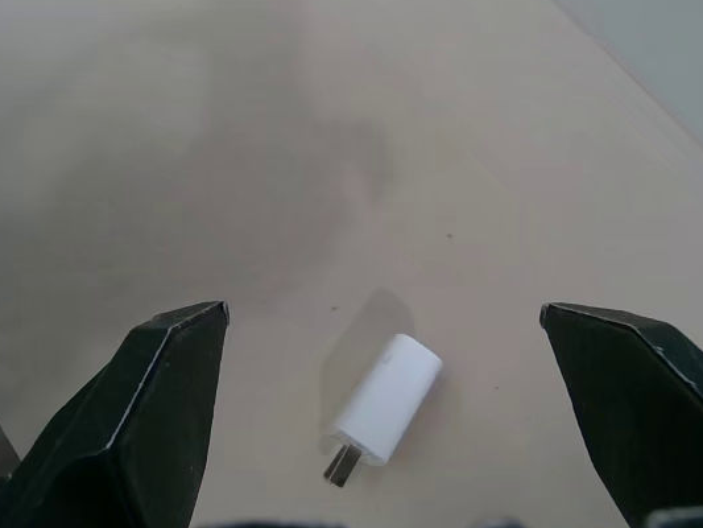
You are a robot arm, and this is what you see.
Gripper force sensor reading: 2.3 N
**Question:** Is the charger located at [388, 396] more distant from the camera than 40 cm?
**Answer:** Nope

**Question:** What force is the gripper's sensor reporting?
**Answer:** 2.3 N

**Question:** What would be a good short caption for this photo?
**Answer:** A small white object with a metal end lies on a pale surface between two dark gripper fingers.

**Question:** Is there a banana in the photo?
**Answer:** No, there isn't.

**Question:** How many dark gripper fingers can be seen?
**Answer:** Two dark gripper fingers can be seen.

